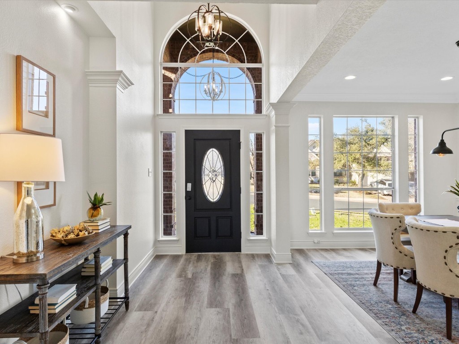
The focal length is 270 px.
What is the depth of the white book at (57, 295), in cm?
170.2
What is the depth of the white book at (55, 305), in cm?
161.1
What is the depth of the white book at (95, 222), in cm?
235.9
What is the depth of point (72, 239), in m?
1.920
